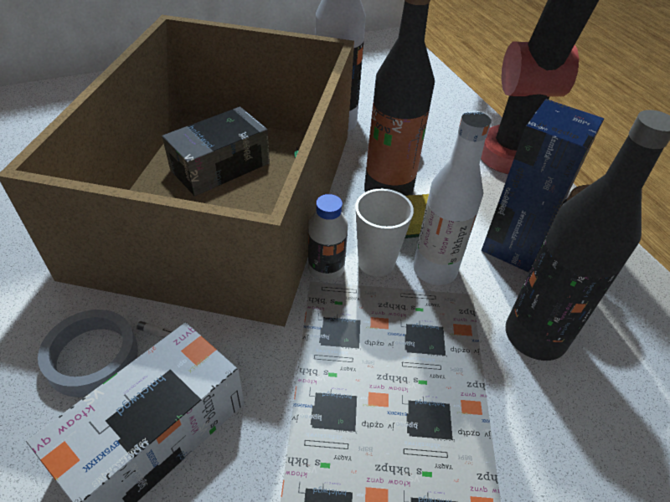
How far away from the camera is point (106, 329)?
62.0 centimetres

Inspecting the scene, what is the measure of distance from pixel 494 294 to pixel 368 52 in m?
0.655

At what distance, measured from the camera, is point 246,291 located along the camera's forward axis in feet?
1.961

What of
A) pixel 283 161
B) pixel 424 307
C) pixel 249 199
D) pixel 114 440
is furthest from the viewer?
pixel 283 161

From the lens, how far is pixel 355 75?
843mm

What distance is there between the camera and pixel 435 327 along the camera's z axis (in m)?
0.641

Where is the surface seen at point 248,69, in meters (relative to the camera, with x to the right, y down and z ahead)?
(-0.137, -0.287, 0.833)

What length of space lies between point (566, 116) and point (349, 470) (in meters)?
0.451

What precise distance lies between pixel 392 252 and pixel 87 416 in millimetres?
375

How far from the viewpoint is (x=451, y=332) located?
637 mm

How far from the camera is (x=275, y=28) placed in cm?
109.2

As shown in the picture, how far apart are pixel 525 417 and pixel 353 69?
0.561 metres

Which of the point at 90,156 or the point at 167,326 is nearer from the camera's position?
the point at 167,326

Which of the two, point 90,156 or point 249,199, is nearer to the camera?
point 90,156

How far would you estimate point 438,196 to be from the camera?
1.946ft

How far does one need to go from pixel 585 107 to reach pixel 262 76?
1782 mm

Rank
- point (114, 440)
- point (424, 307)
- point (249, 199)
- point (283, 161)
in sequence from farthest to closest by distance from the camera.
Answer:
point (283, 161), point (249, 199), point (424, 307), point (114, 440)

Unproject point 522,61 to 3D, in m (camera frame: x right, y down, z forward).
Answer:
(0.257, -0.261, 0.726)

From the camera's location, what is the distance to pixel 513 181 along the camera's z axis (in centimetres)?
63.5

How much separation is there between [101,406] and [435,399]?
0.336m

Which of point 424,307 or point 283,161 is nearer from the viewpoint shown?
point 424,307

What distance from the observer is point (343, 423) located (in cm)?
55.3

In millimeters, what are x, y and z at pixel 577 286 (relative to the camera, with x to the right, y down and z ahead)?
(238, 35, 519)
